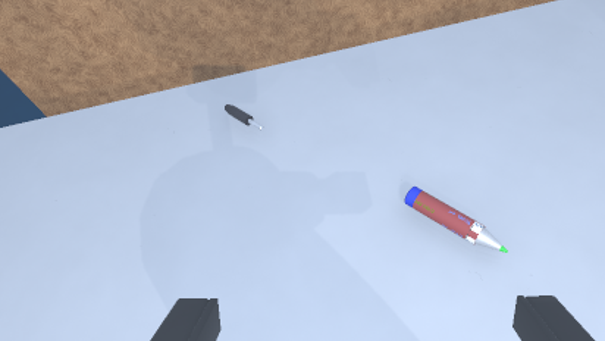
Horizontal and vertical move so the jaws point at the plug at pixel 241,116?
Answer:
Adjust 10.2 centimeters to the left and 2.1 centimeters up.
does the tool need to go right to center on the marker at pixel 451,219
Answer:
Yes
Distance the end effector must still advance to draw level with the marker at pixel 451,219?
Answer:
Roughly 17.9 centimeters ahead of the tips.
